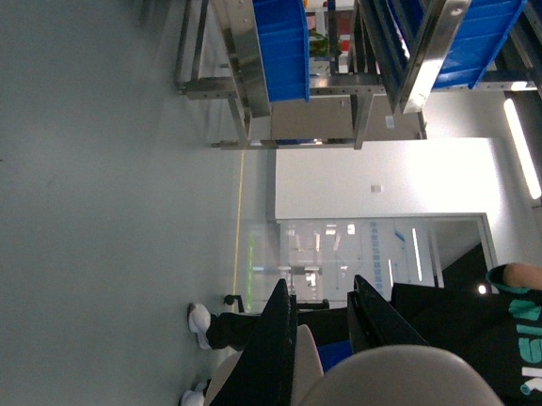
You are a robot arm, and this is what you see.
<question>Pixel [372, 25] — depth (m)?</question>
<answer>1.554m.</answer>
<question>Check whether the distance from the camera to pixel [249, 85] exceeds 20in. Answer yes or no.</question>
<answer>Yes.</answer>
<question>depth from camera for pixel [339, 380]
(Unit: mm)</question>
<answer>69mm.</answer>
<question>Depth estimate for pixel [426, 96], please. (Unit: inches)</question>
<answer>51.7in.</answer>
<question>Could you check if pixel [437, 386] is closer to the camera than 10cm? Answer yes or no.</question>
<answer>Yes.</answer>
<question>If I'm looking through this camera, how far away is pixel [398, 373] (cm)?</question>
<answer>6.8cm.</answer>
